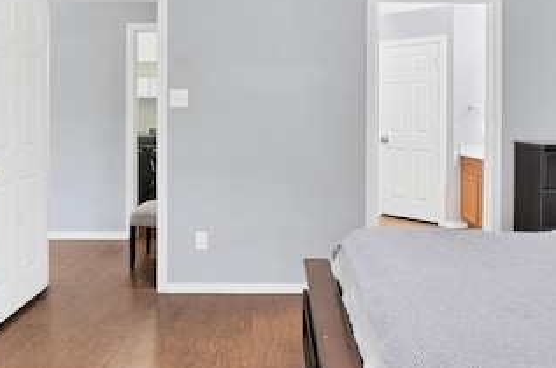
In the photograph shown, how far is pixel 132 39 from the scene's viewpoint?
15.8 feet

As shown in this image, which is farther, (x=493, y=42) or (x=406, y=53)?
(x=406, y=53)

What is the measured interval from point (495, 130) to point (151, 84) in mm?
3277

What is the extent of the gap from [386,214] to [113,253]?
121 inches

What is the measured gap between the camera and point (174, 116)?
3.61 metres

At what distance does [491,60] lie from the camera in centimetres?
357

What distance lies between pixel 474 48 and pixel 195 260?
360 cm

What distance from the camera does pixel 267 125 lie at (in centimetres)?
362

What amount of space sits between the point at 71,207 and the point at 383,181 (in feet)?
11.1

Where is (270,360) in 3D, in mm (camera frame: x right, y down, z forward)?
(-33, 853, 2765)

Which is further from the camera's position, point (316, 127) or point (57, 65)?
point (57, 65)

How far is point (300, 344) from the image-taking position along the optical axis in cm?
295

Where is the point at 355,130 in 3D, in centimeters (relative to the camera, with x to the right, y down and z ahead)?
(53, -38, 363)

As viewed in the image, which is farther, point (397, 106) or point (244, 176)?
point (397, 106)

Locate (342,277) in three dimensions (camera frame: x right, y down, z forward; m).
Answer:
(0.26, 0.36, 2.16)

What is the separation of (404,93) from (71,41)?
3.52m

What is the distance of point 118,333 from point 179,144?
1236 millimetres

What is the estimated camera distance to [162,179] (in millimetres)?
3653

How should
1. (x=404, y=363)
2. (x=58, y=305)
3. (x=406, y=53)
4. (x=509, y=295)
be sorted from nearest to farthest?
1. (x=404, y=363)
2. (x=509, y=295)
3. (x=58, y=305)
4. (x=406, y=53)

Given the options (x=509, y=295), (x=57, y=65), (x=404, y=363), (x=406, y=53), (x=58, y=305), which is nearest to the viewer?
(x=404, y=363)

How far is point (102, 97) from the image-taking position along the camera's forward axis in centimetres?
491

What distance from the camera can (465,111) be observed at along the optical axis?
5466mm

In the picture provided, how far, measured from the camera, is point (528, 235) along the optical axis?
7.65 feet
